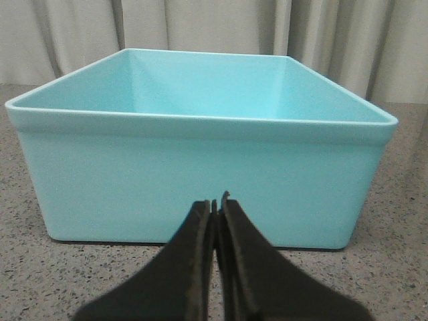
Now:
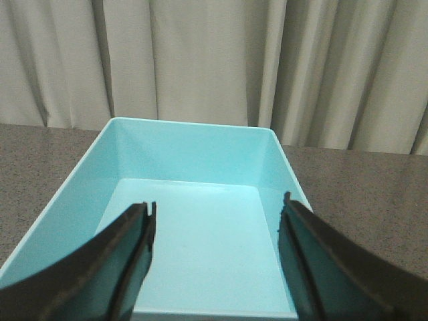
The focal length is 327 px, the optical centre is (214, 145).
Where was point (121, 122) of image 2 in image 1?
[133, 54]
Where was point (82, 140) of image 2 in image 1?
hidden
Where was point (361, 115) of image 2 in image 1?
[378, 65]
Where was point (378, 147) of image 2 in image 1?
[398, 97]
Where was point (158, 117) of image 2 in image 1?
hidden
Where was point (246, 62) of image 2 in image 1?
[258, 10]
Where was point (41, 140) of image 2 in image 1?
hidden
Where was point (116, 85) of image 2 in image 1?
[128, 37]
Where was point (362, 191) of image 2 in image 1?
hidden
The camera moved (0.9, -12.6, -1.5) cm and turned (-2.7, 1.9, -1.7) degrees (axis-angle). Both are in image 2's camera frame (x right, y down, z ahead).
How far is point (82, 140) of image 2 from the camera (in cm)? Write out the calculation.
Match in image 1: hidden, so can't triangulate
Estimated depth ≈ 62.9 cm
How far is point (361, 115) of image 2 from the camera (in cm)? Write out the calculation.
Match in image 1: (378, 65)
Lens distortion: small
With the camera's turn undone = (378, 65) rotated by (2.7, -1.9, 1.7) degrees = (369, 55)
Shift in y = 55 − 115 = -60 px
Pixels from centre = 55 − 145 = -90 px
Depth = (focal length × move down − pixels from centre × move ahead) ÷ shift = (327 × (-12.6) − (-90) × (-1.5)) ÷ (-60) = (-4120.2 − 135) ÷ (-60) = -4255.2 ÷ (-60) = 70.9 cm
